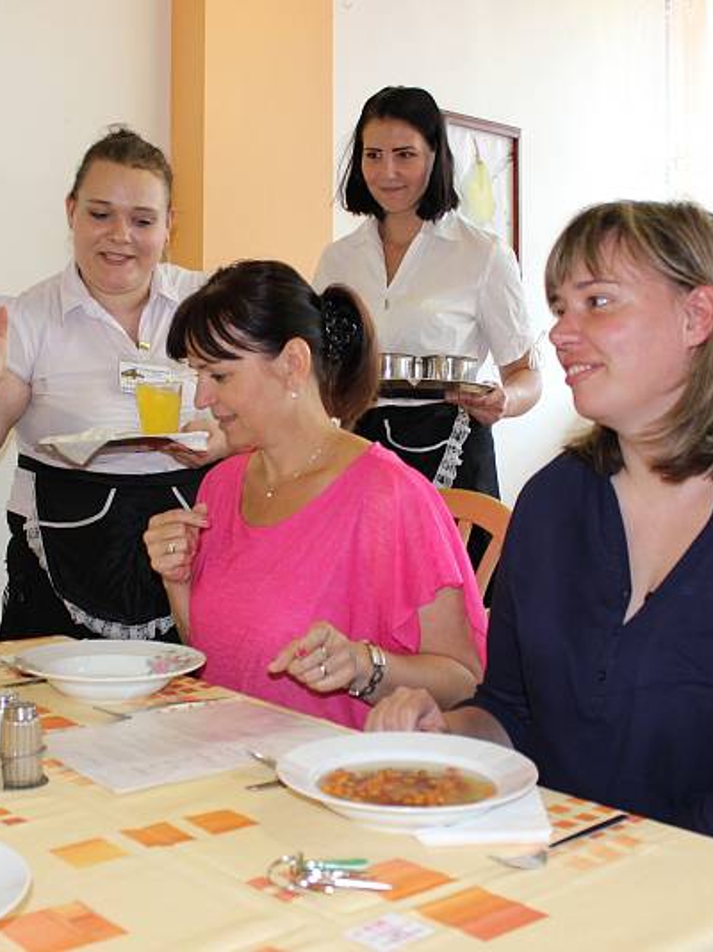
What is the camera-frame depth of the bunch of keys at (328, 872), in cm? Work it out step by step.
Edge pixels: (266, 879), (390, 884)
Physical size parallel to the image plane ≈ 9.5 cm
Apparent size = √((390 - 266)² + (884 - 879)²) = 124 px
Focal length ≈ 1180 px
Distance = focal length · physical size / apparent size = 1180 · 9.5 / 124 = 90.4 cm
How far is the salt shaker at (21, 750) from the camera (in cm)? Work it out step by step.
Edge pixels: (19, 700), (22, 789)
Physical size parallel to the image plane ≈ 8.8 cm
Apparent size = √((22 - 19)² + (789 - 700)²) = 89 px
Distance = focal length · physical size / apparent size = 1180 · 8.8 / 89 = 116.7 cm
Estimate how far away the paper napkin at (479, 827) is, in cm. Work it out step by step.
Edge pixels: (417, 840), (541, 793)
Physical size parallel to the image plane ≈ 11.1 cm
Apparent size = √((541 - 417)² + (840 - 793)²) = 133 px
Distance = focal length · physical size / apparent size = 1180 · 11.1 / 133 = 98.5 cm
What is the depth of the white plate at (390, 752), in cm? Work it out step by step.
Edge pixels: (277, 777), (538, 777)
Physical size parallel to the image plane ≈ 24.9 cm
Apparent size = 538 - 277 = 261 px
Distance = focal length · physical size / apparent size = 1180 · 24.9 / 261 = 112.6 cm
